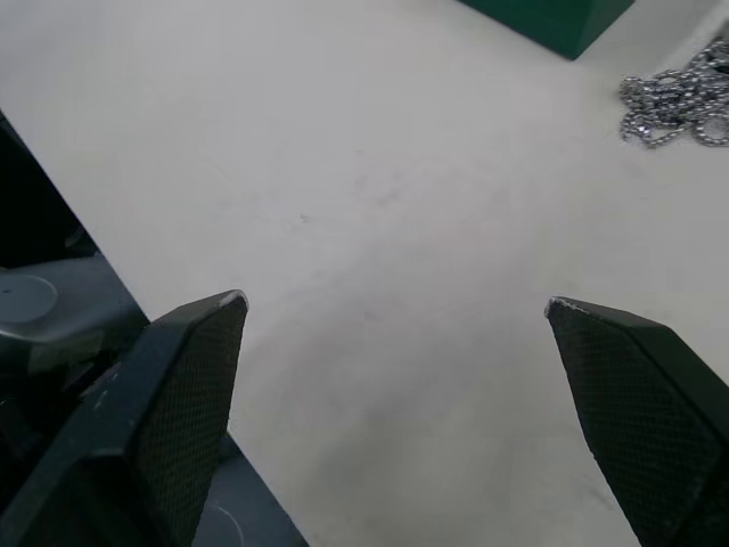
Let me check the distance from point <612, 165> to point <299, 313>. Measure in centimeters. Format: JSON -> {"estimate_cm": 12.5}
Tell me how far into the scene point <299, 313> sits, measured from the camera. Measure in centimeters. Format: JSON -> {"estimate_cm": 16.1}
Find the depth of point <478, 447>. Measure in centimeters. Format: JSON -> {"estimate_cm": 12.8}
please estimate depth for point <289, 364>
Measure in centimeters. Format: JSON -> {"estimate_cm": 15.4}
Would you say point <639, 432> or point <612, 165> is farther from the camera? Format: JSON -> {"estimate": "point <612, 165>"}
the depth at point <419, 153>? Measure in centimeters. Format: JSON -> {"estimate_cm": 17.6}
In this picture, how far from the camera is point <182, 523>? Measure in centimeters. Format: JSON -> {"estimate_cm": 6.6}
